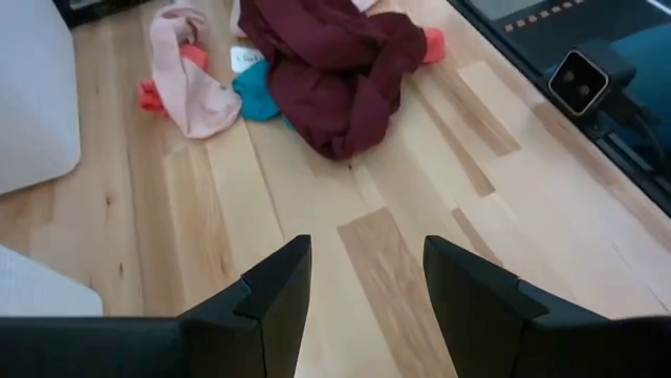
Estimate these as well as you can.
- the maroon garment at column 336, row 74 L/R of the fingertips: left
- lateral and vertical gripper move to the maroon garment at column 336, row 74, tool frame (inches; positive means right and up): [-0.5, 2.0]
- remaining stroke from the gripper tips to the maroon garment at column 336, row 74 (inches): 10.2
